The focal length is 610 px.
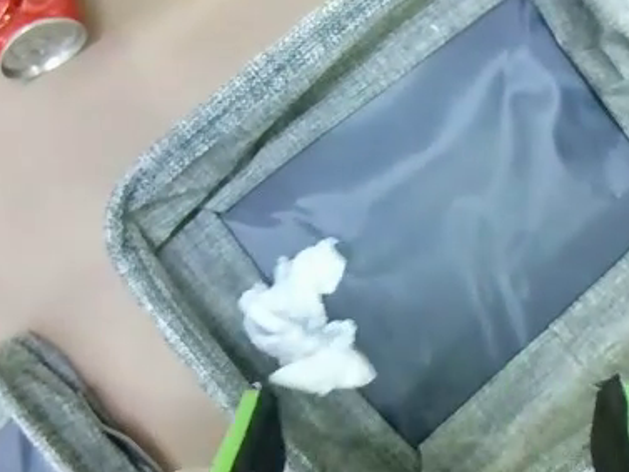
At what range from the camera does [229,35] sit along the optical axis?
1.032 ft

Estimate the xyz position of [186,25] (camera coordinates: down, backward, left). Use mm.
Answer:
(-114, -315, 73)

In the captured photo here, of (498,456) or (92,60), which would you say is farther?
(92,60)

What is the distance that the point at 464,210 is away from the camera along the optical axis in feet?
0.997

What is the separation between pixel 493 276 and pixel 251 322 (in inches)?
4.95

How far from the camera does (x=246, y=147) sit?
0.276 metres

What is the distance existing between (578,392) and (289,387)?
14.8cm

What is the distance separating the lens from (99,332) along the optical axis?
310mm

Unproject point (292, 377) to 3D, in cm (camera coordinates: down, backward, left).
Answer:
(6.5, -27.3, 1.1)

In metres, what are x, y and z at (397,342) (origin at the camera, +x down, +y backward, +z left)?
(0.054, -0.302, -0.042)

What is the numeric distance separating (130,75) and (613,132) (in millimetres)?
268

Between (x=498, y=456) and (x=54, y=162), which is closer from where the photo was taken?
(x=498, y=456)

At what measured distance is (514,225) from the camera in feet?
0.998

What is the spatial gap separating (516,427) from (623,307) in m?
0.088

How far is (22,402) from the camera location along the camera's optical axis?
243 mm

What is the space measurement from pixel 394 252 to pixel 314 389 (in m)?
0.080

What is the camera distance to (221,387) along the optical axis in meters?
0.236

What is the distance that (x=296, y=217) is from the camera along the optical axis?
303mm

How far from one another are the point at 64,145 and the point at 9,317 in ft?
0.326

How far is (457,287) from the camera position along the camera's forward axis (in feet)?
0.995
